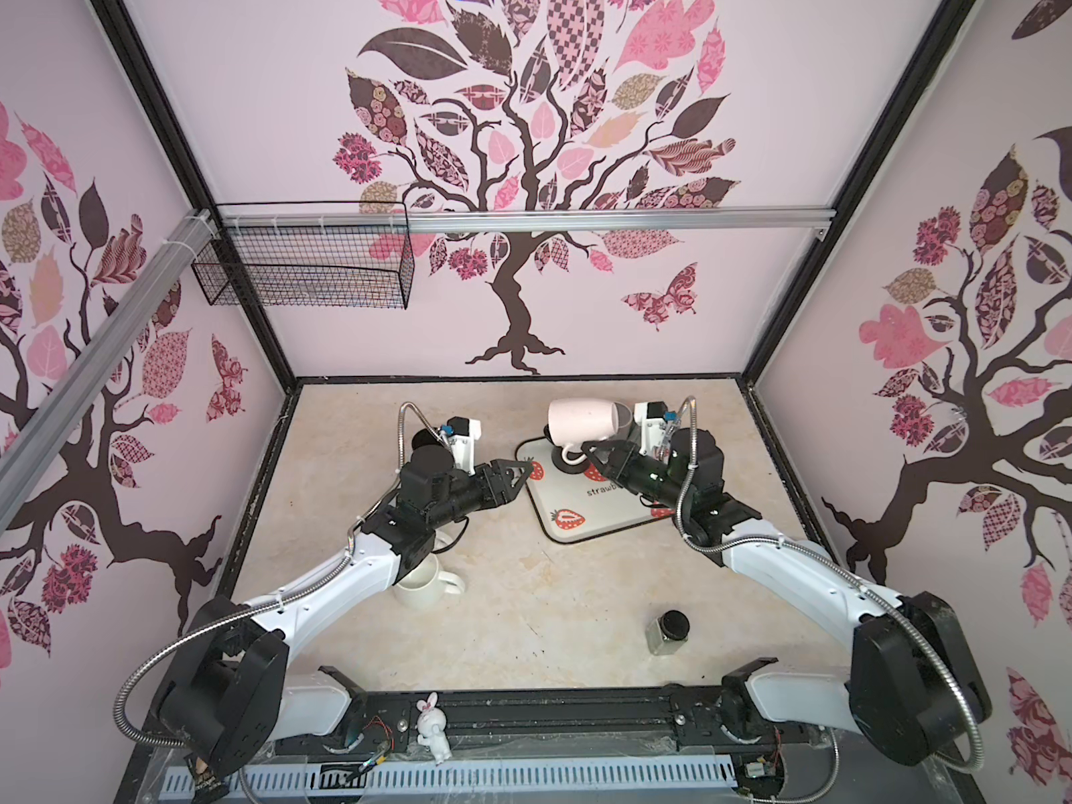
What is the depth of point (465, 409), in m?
1.183
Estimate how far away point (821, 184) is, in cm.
92.6
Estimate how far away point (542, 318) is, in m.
1.167
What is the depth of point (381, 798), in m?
0.702
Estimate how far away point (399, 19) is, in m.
0.709
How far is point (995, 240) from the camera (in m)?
0.664
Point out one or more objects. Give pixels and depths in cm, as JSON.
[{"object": "black front base frame", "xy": [668, 725], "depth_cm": 76.0}, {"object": "black wire basket", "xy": [374, 270], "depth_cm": 83.0}, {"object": "white slotted cable duct", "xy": [713, 767], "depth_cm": 72.2}, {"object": "horizontal aluminium rail back", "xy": [807, 220], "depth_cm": 94.4}, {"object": "white rabbit figurine", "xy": [431, 720], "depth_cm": 73.4}]
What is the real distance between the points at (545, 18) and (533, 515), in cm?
82.5
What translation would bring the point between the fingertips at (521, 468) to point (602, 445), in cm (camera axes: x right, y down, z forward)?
13.0, -3.8, -1.3
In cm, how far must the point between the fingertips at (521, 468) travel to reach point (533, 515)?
21.6
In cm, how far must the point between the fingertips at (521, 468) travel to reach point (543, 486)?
26.1
